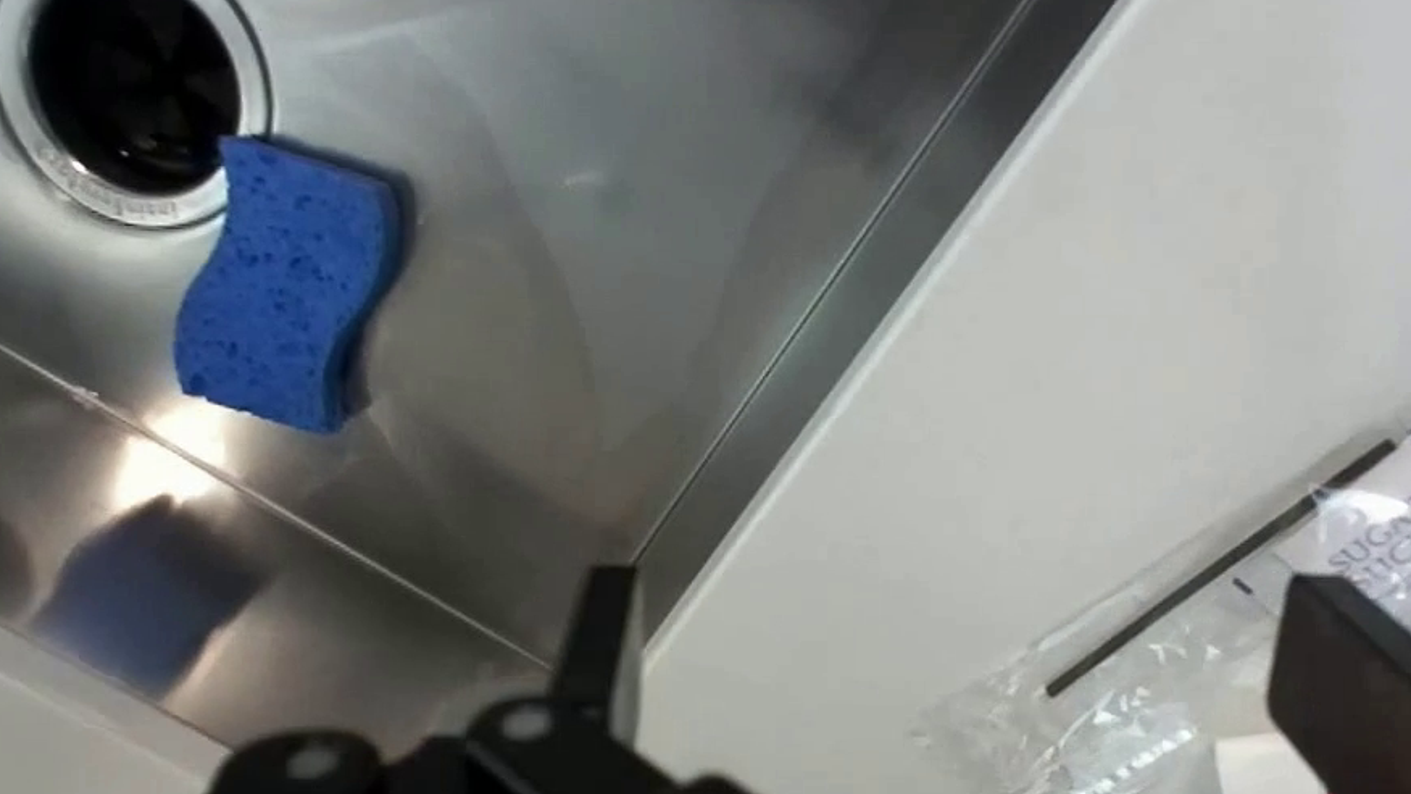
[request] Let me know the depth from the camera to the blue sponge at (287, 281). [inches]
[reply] 19.2 inches.
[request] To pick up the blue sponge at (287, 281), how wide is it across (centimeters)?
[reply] 7.4 centimeters.
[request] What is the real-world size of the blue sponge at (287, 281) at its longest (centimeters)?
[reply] 11.7 centimeters.
